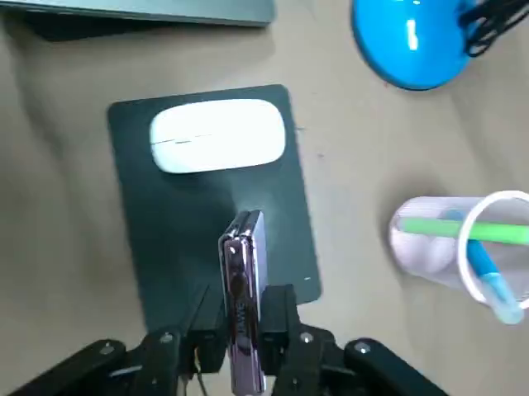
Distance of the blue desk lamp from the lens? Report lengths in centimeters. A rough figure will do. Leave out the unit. 32
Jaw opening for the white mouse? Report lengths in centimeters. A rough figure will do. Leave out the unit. 6
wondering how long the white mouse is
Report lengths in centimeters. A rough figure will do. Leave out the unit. 11
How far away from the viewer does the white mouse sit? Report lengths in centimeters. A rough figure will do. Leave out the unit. 26
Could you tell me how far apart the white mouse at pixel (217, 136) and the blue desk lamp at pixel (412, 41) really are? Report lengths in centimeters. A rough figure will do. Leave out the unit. 22
